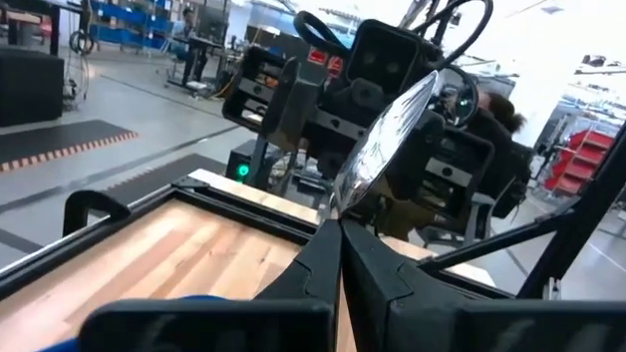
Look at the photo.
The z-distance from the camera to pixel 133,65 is 5.51 m.
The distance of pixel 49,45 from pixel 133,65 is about 2.32 m.
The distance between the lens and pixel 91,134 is 2.79 m.
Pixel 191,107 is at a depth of 4.60 m.
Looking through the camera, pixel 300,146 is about 0.24 m away.
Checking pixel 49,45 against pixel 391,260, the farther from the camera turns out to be pixel 49,45.
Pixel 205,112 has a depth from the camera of 4.59 m.
